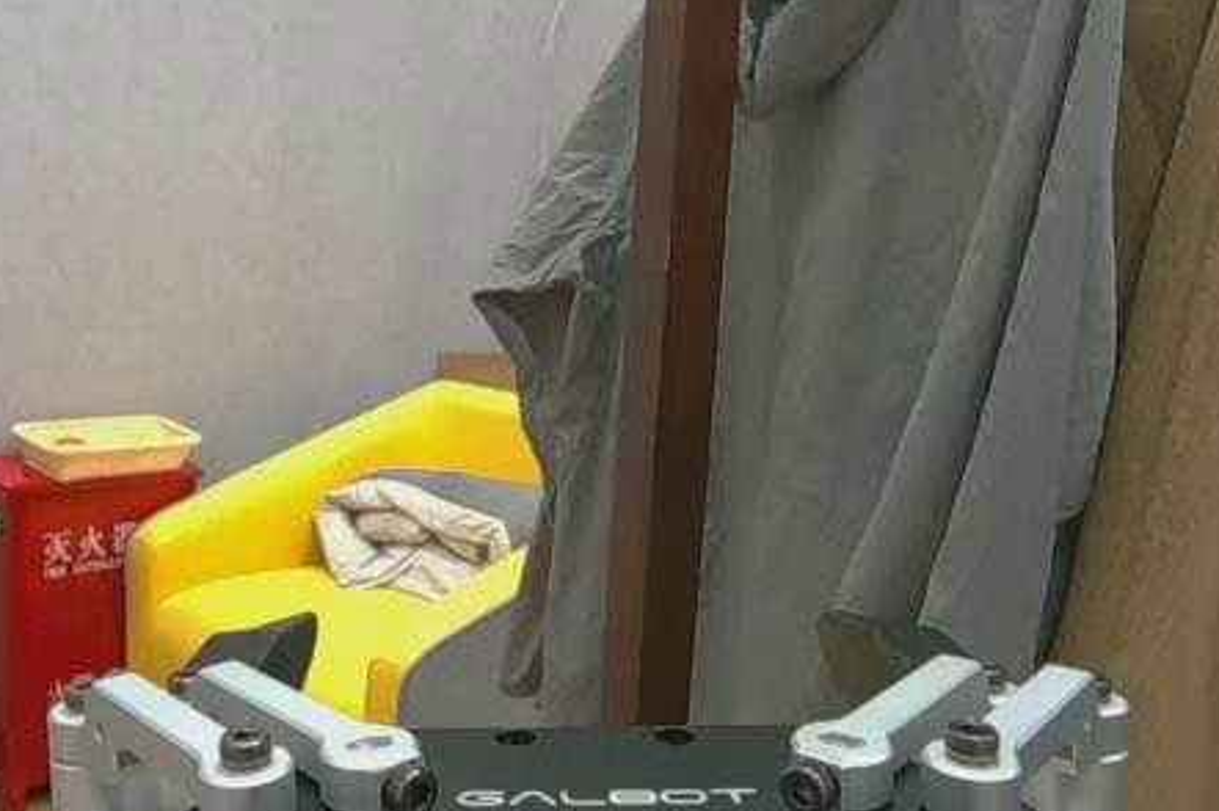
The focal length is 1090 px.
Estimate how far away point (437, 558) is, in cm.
193.6
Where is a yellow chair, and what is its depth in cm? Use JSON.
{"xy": [318, 506], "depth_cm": 208.4}
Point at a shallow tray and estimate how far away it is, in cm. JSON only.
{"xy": [106, 445], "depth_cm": 190.0}
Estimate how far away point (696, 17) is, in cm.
56.5
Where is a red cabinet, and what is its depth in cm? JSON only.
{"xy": [67, 619], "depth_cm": 186.3}
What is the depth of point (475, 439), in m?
2.225
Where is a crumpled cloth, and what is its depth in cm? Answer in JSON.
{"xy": [409, 528], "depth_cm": 199.6}
